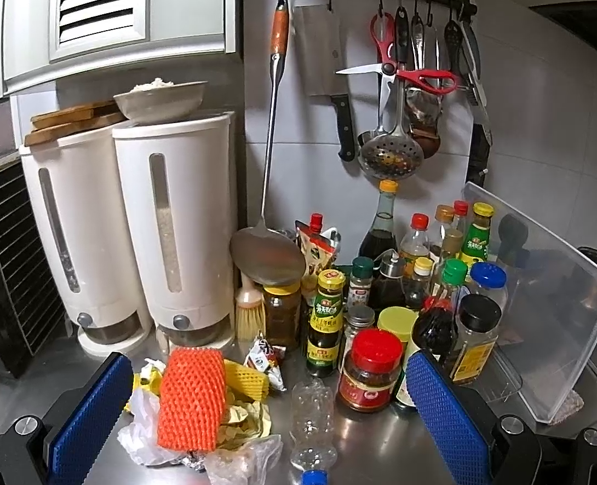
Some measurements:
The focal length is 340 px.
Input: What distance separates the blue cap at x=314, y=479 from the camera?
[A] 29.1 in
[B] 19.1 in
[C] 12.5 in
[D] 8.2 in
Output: C
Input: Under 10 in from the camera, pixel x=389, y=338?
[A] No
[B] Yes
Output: A
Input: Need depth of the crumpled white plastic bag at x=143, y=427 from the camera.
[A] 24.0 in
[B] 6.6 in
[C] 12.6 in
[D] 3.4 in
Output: C
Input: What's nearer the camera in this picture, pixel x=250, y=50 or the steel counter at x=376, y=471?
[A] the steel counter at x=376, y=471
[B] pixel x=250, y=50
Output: A
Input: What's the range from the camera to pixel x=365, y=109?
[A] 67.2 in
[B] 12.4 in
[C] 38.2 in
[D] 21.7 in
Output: D
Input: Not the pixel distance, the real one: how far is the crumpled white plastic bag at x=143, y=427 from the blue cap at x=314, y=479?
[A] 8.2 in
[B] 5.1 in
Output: A
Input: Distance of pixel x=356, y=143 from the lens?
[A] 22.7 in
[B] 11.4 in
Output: A
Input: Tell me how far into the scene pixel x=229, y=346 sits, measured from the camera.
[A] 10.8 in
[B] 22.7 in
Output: B
